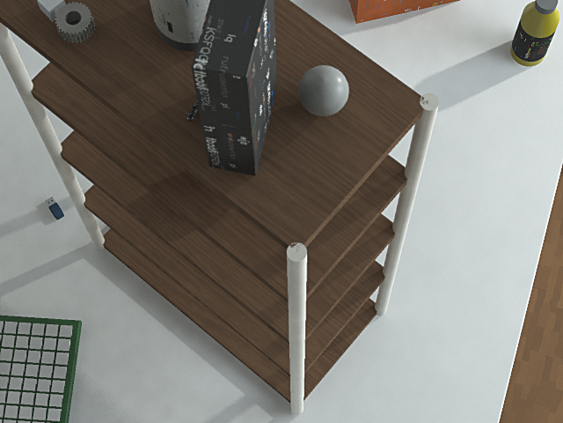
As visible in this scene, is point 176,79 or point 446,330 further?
point 446,330

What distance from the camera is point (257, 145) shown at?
37.29 inches

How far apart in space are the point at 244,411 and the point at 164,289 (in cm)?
20.2

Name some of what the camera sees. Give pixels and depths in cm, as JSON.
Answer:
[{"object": "bottle", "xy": [535, 32], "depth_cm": 164.0}, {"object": "ball", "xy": [323, 91], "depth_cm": 96.0}]

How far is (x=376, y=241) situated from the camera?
4.223ft

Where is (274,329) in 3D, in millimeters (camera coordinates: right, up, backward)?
(-8, -127, -1256)

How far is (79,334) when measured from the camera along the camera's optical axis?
1.585 metres

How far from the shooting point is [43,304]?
1.609 metres

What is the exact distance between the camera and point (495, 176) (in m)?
1.668

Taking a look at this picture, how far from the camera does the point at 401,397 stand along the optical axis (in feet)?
5.104

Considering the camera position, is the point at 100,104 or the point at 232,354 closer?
the point at 100,104

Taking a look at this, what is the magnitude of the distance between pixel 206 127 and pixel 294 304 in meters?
0.231

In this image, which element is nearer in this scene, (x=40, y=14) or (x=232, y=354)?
(x=40, y=14)

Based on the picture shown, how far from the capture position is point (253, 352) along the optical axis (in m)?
1.565

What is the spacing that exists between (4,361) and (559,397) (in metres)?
1.321

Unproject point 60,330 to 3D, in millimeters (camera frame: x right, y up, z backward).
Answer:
(-301, -162, -1577)

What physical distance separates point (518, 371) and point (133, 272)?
1138 millimetres

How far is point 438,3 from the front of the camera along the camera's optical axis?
5.785 ft
